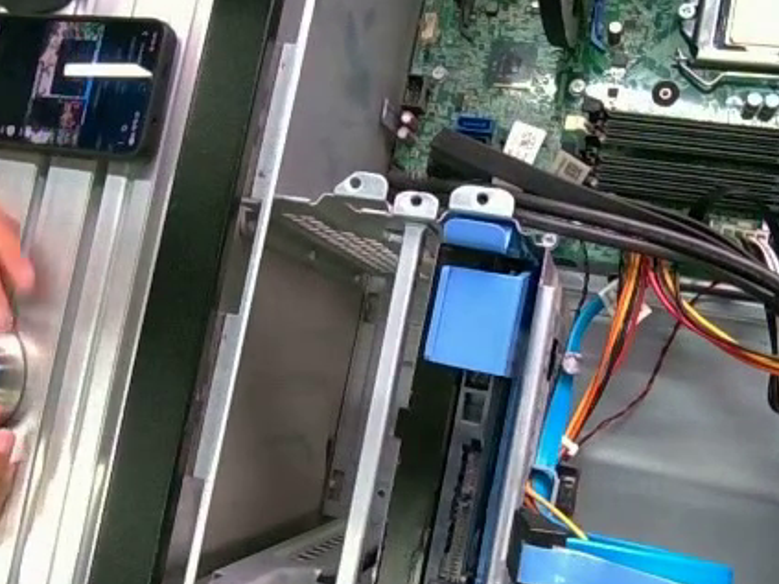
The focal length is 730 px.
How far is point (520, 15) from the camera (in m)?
0.345
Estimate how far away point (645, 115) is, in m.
0.321
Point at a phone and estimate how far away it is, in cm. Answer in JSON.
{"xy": [46, 81], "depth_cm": 41.0}
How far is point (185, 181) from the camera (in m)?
0.196
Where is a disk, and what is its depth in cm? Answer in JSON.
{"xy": [477, 319], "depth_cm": 19.0}
